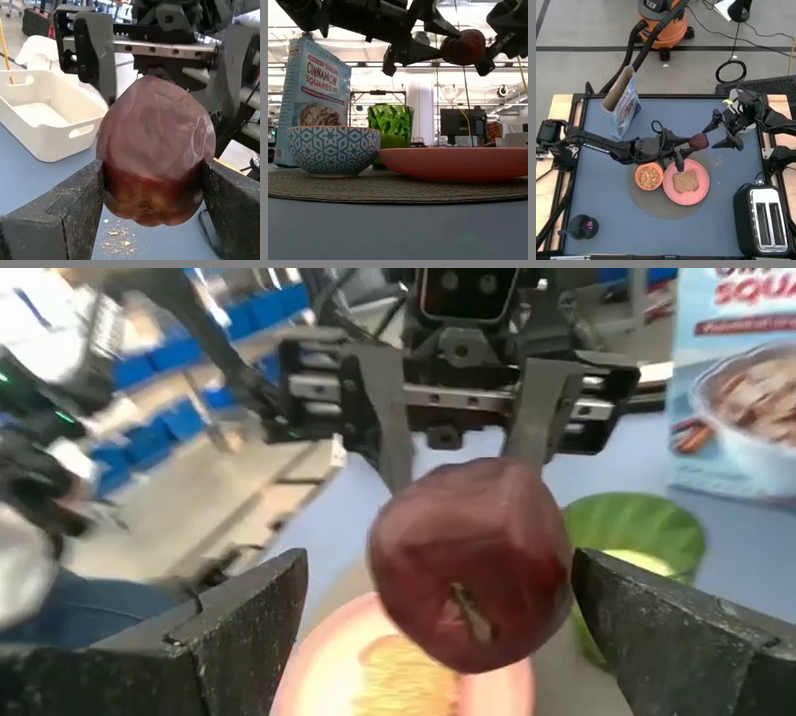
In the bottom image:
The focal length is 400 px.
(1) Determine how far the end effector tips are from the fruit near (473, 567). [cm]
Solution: Approximately 1.1 cm
